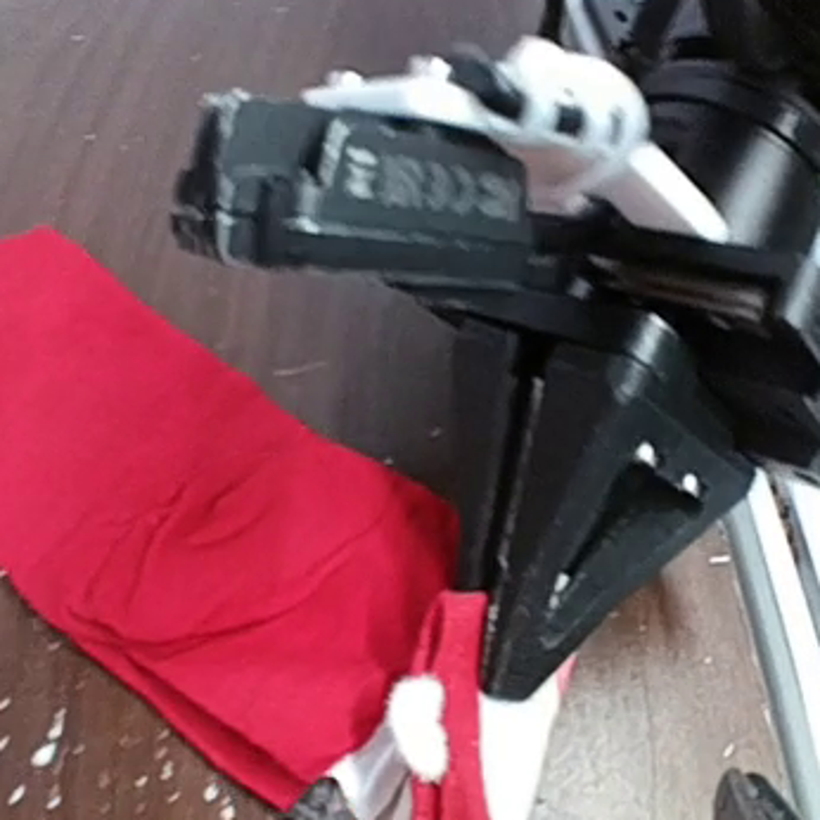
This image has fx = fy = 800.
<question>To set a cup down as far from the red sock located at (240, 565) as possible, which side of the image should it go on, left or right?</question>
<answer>right</answer>
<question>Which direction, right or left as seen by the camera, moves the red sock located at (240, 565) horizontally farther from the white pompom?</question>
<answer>left</answer>
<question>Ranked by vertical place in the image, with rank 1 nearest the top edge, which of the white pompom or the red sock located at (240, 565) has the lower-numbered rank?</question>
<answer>the red sock</answer>
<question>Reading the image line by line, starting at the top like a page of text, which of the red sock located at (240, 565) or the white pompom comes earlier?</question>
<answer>the red sock</answer>
